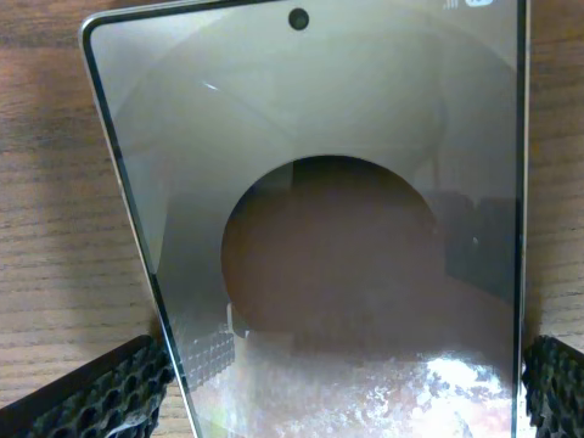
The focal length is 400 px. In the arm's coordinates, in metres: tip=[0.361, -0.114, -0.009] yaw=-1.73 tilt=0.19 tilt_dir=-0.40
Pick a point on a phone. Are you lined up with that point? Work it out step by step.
Phone: at (315, 119)
Where the gripper would land: (343, 359)
Offset right in the picture ≈ -0.006 m
Offset up in the picture ≈ 0.057 m
Picture right, in the arm's axes = (cos(yaw), sin(yaw)) = (cos(-1.73), sin(-1.73)) = (-0.159, -0.987)
Picture up, in the arm's axes = (-sin(yaw), cos(yaw)) = (0.987, -0.159)
Move = offset right * picture right + offset up * picture up = -0.006 * (-0.159, -0.987) + 0.057 * (0.987, -0.159) = (0.057, -0.003) m
New position = tip + move = (0.361, -0.114) + (0.057, -0.003) = (0.418, -0.117) m
Distance to move = sqrt(0.057^2 + (-0.003)^2) = 0.057 m
Lined up (within 0.02 m)? 0.057 >= 0.02, so no
